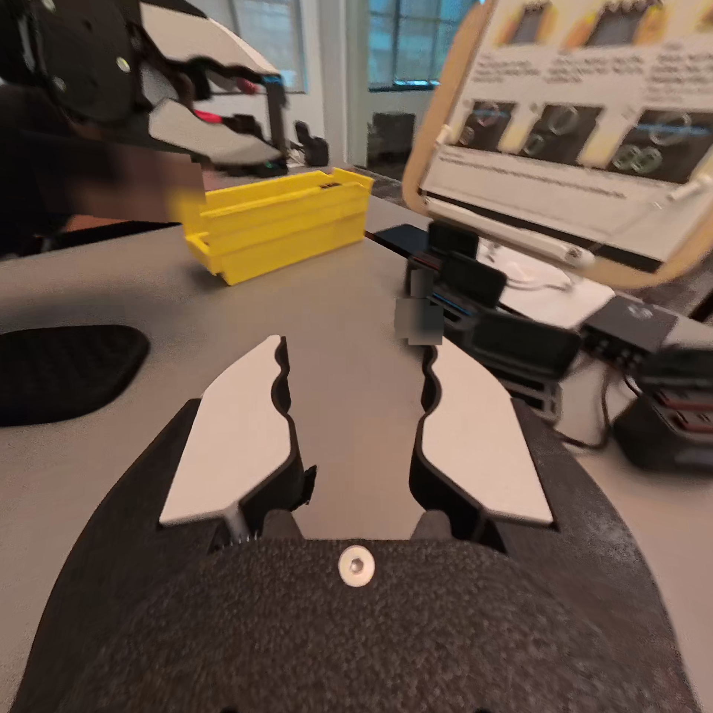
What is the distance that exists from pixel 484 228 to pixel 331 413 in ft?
0.876

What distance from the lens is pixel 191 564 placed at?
53 millimetres

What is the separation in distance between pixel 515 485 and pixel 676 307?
7.855 feet

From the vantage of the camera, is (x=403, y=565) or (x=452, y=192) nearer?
(x=403, y=565)

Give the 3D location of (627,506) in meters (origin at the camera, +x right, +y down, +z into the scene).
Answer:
(0.199, 0.110, 0.220)

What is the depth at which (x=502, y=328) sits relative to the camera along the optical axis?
24.9 cm

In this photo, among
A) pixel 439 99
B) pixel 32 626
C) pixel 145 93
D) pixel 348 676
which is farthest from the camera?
pixel 439 99

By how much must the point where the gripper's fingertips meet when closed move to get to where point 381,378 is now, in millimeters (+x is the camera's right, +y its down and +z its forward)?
(26, 31, 168)

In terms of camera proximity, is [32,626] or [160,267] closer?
[32,626]

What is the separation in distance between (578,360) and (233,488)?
1.259 ft

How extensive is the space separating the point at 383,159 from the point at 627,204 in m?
4.767

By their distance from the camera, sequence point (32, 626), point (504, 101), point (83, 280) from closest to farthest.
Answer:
point (32, 626)
point (504, 101)
point (83, 280)

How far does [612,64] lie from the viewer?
26.7 cm

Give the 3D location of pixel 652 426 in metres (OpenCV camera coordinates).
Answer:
(0.223, 0.053, 0.225)

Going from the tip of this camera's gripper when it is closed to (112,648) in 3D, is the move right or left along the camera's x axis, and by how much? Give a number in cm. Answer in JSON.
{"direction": "left", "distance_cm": 3.4}

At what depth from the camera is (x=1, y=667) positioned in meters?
0.160

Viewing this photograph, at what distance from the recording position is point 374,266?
49.2 centimetres

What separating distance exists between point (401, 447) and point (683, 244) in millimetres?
283

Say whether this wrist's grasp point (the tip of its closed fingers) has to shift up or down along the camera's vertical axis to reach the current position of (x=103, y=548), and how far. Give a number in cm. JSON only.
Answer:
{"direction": "down", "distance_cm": 4.4}

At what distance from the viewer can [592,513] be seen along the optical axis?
6.1 centimetres

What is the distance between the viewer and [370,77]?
12.466 ft

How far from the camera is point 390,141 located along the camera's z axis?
13.372ft

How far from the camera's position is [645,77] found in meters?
0.252

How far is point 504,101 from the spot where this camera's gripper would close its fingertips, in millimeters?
372

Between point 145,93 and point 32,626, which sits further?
point 145,93

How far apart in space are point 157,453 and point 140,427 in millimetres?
247

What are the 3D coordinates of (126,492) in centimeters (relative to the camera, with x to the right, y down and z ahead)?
(-5.0, 2.9, 6.5)
